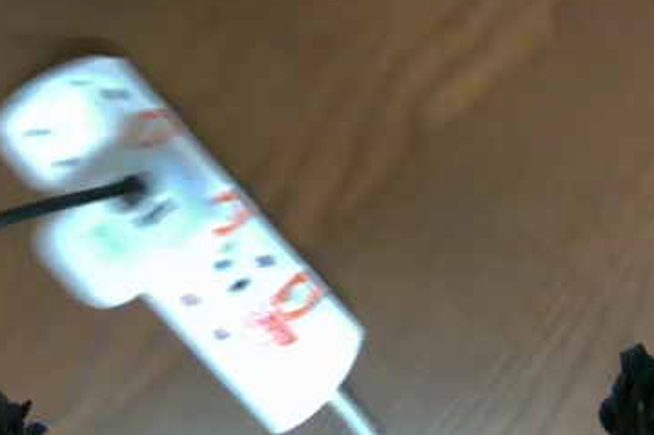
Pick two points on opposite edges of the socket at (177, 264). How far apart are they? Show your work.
Actual size ≈ 21.1 cm
Endpoints: (22, 88), (309, 415)
Apparent size = √((309 - 22)² + (415 - 88)²) = 435 px
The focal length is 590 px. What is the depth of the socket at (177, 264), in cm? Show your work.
Distance = focal length · actual size / apparent size = 590 · 21.1 / 435 = 28.6 cm
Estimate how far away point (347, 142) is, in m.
0.325
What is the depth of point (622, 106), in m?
0.343
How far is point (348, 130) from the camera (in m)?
0.325
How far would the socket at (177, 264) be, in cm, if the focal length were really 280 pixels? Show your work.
Distance = focal length · actual size / apparent size = 280 · 21.1 / 435 = 13.6 cm
